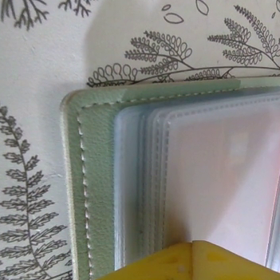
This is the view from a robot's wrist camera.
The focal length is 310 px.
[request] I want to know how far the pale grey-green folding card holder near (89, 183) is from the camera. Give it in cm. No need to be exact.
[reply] Around 8 centimeters
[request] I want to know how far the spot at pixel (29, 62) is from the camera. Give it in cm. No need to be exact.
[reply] Around 7 centimeters
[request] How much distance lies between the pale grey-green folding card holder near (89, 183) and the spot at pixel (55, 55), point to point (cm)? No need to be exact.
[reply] Around 3 centimeters
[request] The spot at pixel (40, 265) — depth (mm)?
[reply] Around 83 millimeters
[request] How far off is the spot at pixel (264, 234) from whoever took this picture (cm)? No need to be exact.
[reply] Around 12 centimeters
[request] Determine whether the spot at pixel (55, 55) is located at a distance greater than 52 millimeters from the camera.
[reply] Yes
